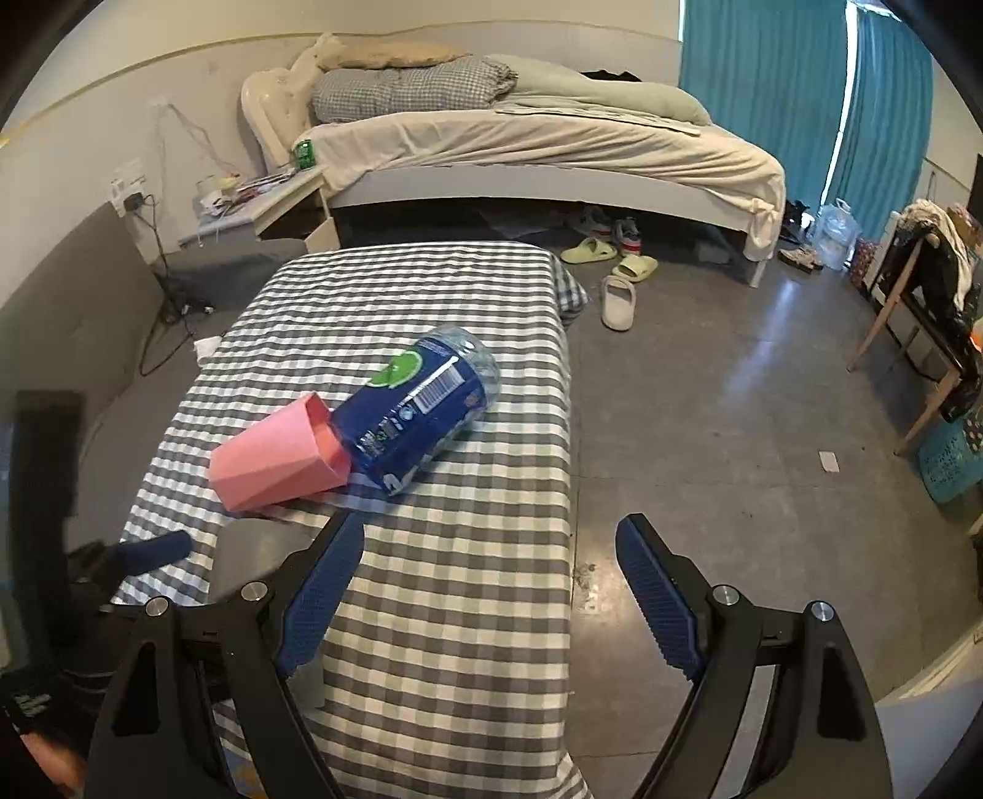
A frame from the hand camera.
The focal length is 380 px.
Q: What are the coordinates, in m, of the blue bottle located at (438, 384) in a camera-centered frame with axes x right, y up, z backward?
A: (-0.032, 0.018, -0.235)
